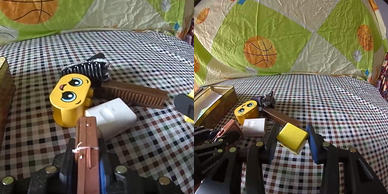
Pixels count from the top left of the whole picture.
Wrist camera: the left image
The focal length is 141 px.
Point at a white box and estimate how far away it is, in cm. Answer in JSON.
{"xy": [113, 118], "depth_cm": 14.2}
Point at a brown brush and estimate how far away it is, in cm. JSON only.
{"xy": [134, 94], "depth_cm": 17.3}
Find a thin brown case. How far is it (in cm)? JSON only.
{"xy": [86, 161], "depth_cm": 8.9}
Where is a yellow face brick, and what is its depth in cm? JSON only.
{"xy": [70, 97], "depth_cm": 14.6}
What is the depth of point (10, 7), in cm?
23.2
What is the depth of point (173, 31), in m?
0.46
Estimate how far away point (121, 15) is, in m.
0.36
